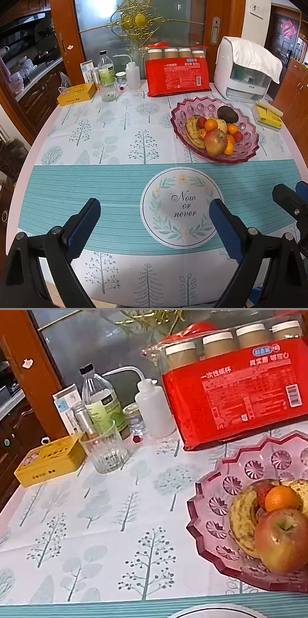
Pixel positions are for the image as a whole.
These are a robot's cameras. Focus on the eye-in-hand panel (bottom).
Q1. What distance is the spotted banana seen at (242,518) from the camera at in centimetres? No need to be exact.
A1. roughly 40 cm

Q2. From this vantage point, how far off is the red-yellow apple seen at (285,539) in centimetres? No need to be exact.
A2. roughly 31 cm

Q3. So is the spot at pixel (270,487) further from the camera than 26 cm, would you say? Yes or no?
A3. yes

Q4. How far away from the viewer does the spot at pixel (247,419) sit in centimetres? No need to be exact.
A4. roughly 61 cm

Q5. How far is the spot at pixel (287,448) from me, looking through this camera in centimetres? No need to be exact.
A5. roughly 48 cm

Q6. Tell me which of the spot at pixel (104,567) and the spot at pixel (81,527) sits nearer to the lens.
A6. the spot at pixel (104,567)

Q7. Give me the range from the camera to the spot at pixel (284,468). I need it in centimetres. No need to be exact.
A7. roughly 47 cm

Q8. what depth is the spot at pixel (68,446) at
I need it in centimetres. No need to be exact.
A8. roughly 81 cm

